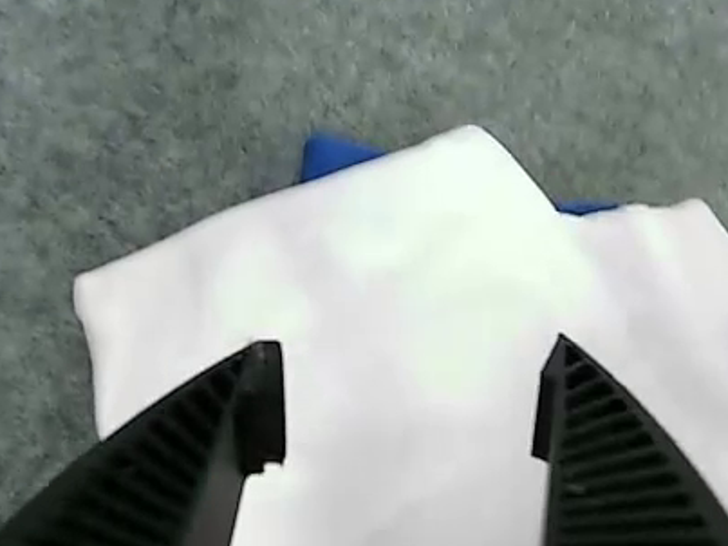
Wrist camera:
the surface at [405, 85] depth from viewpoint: 0.31 m.
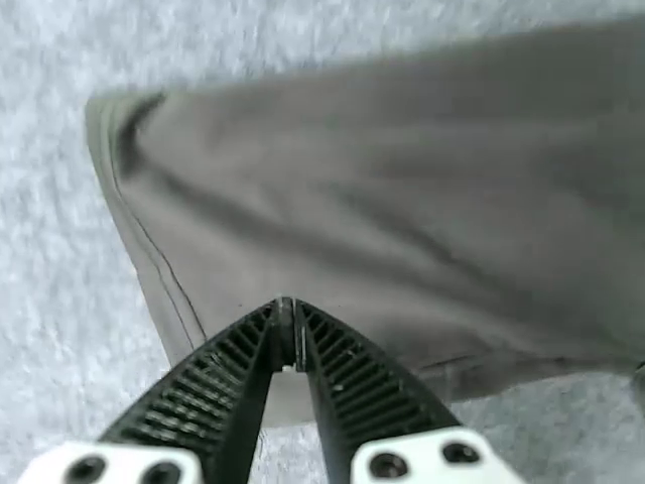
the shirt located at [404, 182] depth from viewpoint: 0.18 m.
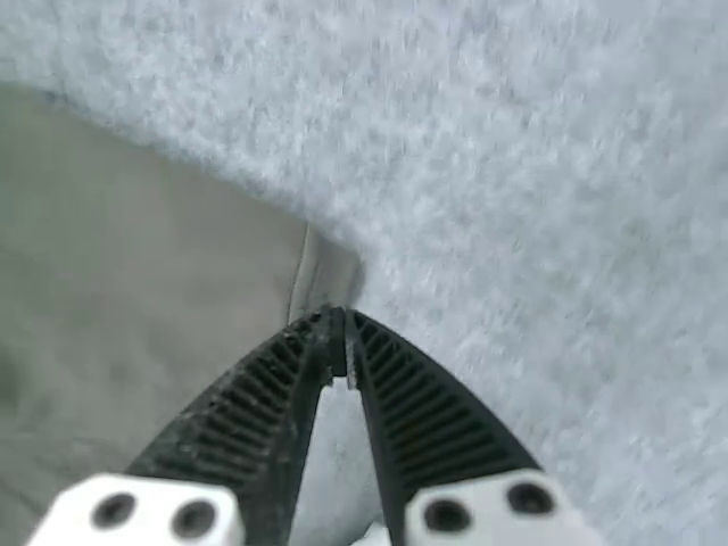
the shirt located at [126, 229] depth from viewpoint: 0.21 m.
